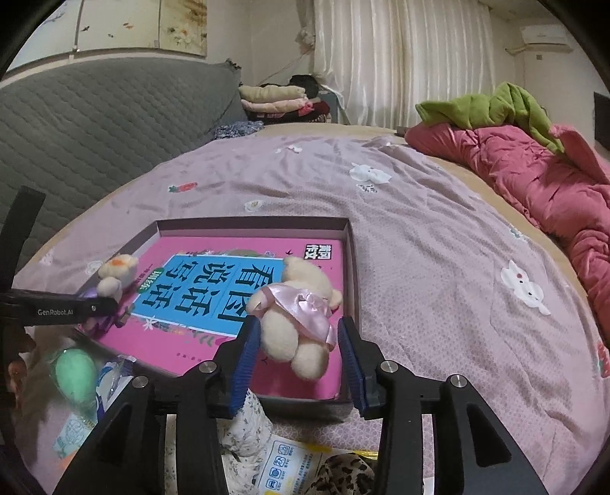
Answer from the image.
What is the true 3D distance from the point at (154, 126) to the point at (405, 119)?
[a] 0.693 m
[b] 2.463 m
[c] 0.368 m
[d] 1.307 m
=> [b]
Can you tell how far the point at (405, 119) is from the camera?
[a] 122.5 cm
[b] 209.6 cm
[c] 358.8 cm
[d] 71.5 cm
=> [b]
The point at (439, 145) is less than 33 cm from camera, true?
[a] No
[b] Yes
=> [a]
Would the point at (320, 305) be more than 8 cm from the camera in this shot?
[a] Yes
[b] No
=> [a]
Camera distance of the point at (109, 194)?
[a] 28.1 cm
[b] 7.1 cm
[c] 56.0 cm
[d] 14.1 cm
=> [c]
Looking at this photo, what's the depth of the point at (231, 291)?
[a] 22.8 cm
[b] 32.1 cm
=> [a]
